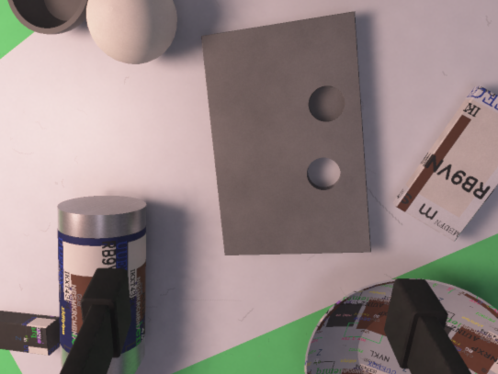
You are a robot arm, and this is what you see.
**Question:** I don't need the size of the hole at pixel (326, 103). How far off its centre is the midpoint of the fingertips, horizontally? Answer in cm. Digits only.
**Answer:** 6.2

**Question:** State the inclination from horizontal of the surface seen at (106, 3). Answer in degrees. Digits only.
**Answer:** 10

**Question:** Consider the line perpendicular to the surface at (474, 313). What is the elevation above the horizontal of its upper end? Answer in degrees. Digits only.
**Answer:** 50

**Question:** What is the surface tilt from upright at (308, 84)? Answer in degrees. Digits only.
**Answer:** 90

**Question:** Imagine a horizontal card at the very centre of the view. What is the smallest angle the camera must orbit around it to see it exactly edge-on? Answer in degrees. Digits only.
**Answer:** 75

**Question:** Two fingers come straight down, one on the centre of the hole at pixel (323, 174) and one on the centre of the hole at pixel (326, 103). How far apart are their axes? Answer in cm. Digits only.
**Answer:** 4.4

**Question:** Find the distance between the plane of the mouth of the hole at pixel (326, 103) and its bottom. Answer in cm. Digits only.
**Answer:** 0.8

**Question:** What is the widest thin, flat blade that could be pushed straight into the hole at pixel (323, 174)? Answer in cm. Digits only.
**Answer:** 2.1

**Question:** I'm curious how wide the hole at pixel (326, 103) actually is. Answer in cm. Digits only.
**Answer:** 2.2

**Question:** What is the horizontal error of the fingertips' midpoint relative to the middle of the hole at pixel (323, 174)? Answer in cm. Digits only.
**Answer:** 2.1

